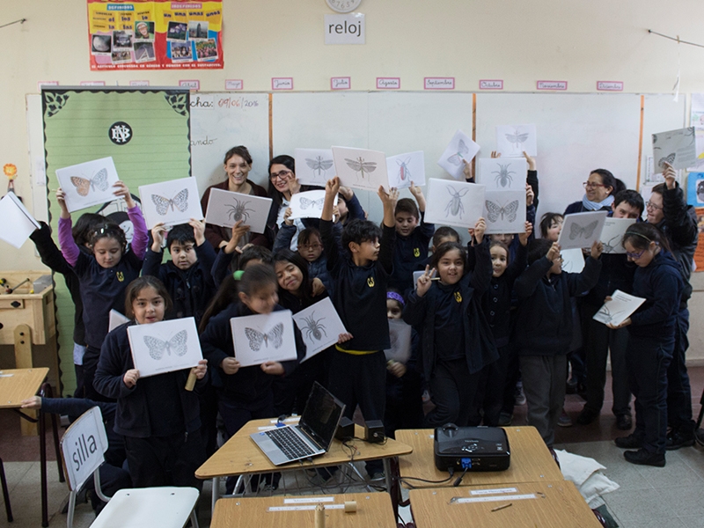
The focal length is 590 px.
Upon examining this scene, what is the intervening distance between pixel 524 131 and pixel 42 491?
4.04 metres

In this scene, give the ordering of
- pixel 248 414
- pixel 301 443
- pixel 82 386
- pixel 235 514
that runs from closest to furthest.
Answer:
pixel 235 514 < pixel 301 443 < pixel 248 414 < pixel 82 386

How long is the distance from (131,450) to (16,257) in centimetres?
279

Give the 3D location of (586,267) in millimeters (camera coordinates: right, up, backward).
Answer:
(1335, -18, -3381)

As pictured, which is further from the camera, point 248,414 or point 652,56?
point 652,56

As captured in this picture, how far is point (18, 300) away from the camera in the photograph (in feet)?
13.6

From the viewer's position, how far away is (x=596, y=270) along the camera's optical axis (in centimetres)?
337

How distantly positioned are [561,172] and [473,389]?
2.44 m

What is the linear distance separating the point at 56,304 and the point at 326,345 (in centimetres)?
245

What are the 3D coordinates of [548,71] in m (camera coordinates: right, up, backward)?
(1.59, 1.56, -4.81)

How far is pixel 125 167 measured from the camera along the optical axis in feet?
14.0

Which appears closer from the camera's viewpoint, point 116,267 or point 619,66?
point 116,267

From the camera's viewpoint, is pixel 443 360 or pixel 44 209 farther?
pixel 44 209

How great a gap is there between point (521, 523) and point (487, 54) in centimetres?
388

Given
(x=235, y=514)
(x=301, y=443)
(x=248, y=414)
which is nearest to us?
(x=235, y=514)

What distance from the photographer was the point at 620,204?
3.81 metres

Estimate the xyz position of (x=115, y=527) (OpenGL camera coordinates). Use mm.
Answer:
(-890, -992, -2236)

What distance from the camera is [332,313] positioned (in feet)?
10.1

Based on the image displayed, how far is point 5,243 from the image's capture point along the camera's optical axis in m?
4.73

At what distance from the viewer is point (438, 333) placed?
3184 millimetres

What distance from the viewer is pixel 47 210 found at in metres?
4.31

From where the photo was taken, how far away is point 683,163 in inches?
147

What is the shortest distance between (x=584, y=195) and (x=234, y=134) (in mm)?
2806
